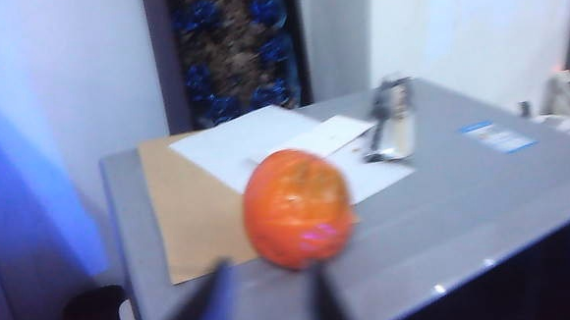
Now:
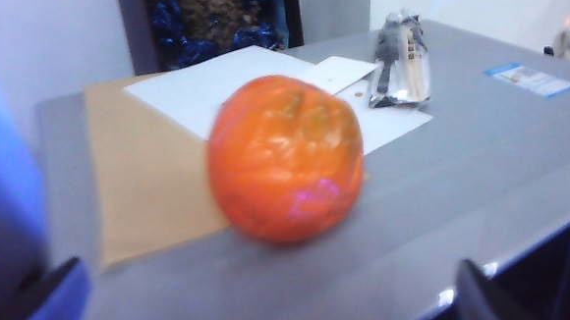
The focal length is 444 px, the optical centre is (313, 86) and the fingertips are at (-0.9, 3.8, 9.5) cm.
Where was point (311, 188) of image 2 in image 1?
[315, 230]
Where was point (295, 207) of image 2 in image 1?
[304, 243]
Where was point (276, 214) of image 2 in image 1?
[292, 248]
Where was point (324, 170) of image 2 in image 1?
[323, 218]
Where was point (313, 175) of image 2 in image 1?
[316, 221]
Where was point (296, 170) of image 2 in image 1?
[304, 218]
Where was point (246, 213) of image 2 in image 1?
[271, 247]
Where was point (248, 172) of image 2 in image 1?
[272, 219]
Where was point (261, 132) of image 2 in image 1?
[280, 192]
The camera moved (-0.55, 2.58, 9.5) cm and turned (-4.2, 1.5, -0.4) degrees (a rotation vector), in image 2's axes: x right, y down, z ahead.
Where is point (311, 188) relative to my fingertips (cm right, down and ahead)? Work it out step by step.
Match in image 1: (315, 230)
Lens distortion: small
Without the rotation = (315, 230) rotated by (4.2, -1.5, 0.4) degrees = (303, 195)
Parallax in x = 303 − 311 = -8 px, too small to triangulate
Depth ≈ 18.3 cm
Right of the camera = (x − centre x) × depth / focal length = (311 − 313) × 18.3 / 444 = -0.1 cm
Down from the camera = (y − centre y) × depth / focal length = (188 − 86) × 18.3 / 444 = 4.2 cm
From the fingertips = (right, down, depth) − fingertips = (-0.1, 4.2, 18.3) − (-0.9, 3.8, 9.5) = (0.8, 0.4, 8.8) cm
Would the fingertips close on that exact spot? no
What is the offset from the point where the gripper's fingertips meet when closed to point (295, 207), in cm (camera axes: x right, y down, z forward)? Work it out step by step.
Match in image 1: (304, 243)
Lens distortion: small
Without the rotation = (304, 243) rotated by (4.2, -1.5, 0.4) degrees = (292, 207)
Parallax in x = 292 − 295 = -3 px, too small to triangulate
Depth ≈ 18.2 cm
Right of the camera = (x − centre x) × depth / focal length = (295 − 313) × 18.2 / 444 = -0.7 cm
Down from the camera = (y − centre y) × depth / focal length = (207 − 86) × 18.2 / 444 = 5.0 cm
From the fingertips = (right, down, depth) − fingertips = (-0.7, 5.0, 18.2) − (-0.9, 3.8, 9.5) = (0.2, 1.2, 8.7) cm
Would the fingertips close on that exact spot? no
